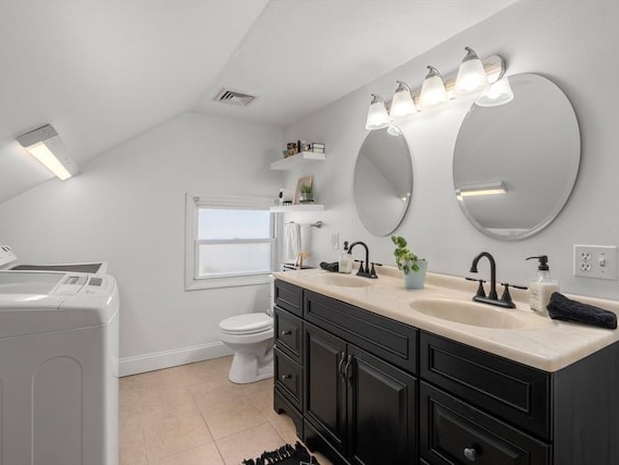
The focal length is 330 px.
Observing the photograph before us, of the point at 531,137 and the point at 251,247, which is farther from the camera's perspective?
the point at 251,247

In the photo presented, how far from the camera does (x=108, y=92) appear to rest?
1.53 meters

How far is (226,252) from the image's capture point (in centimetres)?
337

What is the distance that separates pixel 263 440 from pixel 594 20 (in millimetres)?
2579

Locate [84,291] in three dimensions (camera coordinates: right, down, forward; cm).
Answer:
(-85, 22, 120)

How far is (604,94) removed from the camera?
4.17 ft

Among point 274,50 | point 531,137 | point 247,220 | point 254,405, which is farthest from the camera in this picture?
point 247,220

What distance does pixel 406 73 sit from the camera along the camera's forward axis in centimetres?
208

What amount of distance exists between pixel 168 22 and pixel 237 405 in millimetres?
2352

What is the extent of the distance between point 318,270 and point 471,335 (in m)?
1.48

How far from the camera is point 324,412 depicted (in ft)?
5.81

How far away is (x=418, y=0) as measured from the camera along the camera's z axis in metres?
1.50

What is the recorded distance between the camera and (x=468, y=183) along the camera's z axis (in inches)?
67.8

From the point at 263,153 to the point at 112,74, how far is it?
6.84 ft

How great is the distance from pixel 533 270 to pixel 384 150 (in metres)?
1.15

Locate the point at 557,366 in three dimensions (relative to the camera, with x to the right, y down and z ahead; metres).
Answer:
(0.65, 0.35, 0.88)

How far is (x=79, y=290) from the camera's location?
121 centimetres

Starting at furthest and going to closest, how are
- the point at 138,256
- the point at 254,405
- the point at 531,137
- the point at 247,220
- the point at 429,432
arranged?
the point at 247,220 → the point at 138,256 → the point at 254,405 → the point at 531,137 → the point at 429,432

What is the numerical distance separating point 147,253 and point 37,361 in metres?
2.01

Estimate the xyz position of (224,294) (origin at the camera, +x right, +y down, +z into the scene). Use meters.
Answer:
(-0.86, 0.63, 3.28)

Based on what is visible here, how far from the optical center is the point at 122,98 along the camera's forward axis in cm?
174

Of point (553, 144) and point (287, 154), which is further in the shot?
point (287, 154)
